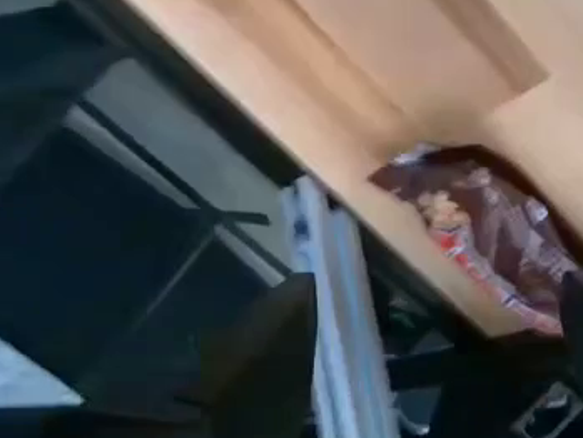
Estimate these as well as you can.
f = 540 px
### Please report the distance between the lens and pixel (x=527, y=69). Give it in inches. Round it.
5in

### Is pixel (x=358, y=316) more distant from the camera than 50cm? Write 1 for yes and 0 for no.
0

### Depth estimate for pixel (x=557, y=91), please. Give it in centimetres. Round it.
13cm

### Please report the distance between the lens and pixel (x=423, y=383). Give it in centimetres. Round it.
23cm

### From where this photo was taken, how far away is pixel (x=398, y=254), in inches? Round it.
8in

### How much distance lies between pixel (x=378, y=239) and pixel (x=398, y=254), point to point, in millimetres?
10mm

